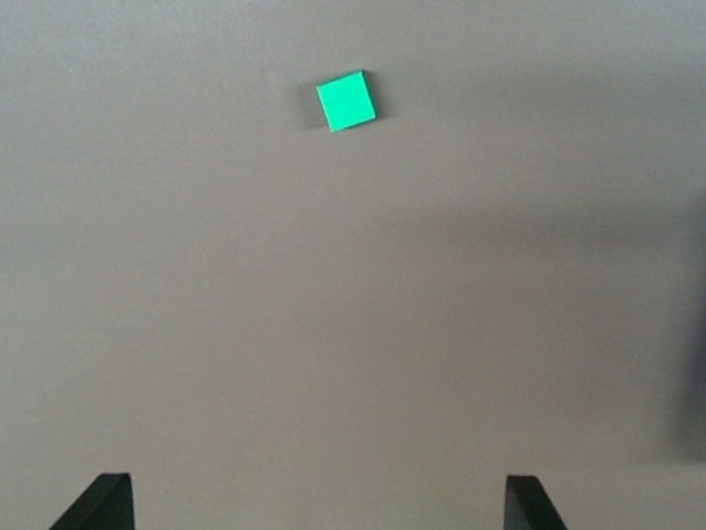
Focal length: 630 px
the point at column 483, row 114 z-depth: 49.8 centimeters
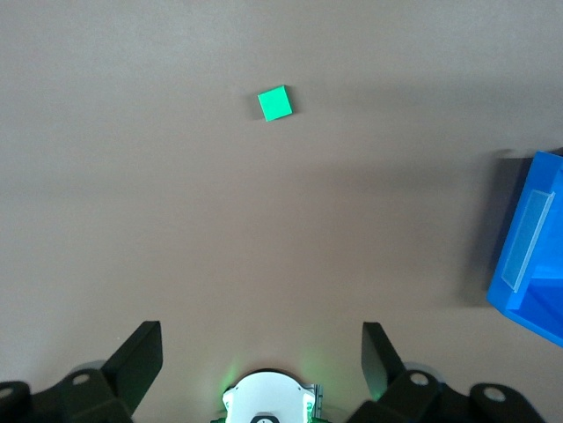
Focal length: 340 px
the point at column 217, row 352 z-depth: 65.0 centimeters
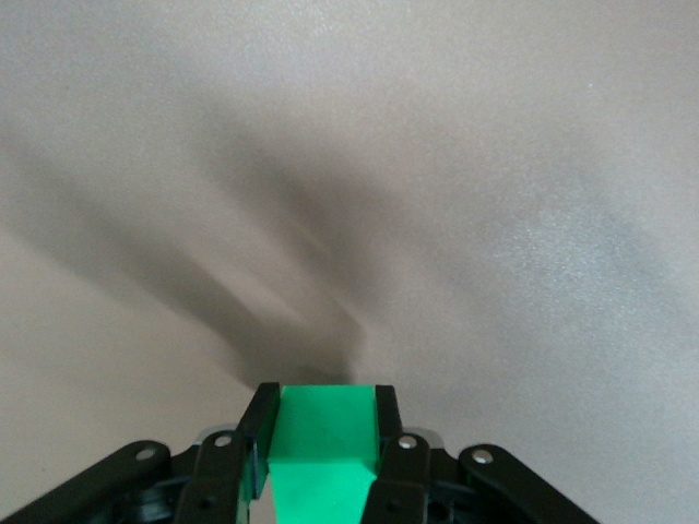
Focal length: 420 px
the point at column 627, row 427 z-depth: 18.6 centimeters
